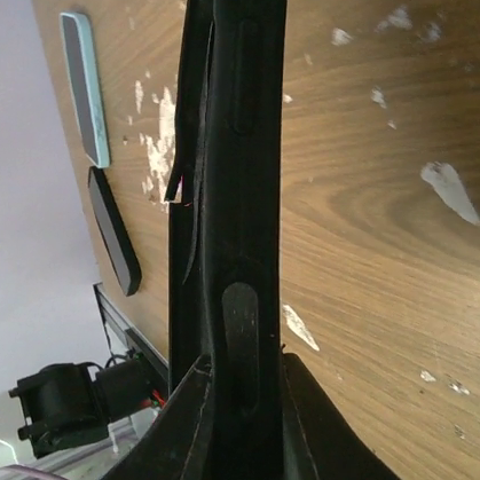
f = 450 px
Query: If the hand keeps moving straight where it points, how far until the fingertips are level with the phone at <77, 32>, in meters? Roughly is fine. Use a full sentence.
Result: In the pointing direction, the distance still to close between the jaws and the phone at <77, 32> is 0.38 meters.
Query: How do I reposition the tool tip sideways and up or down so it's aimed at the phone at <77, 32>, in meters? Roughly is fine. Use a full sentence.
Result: In the wrist camera view, aligning the jaws with the phone at <77, 32> takes a move of 0.16 meters left and 0.05 meters up.
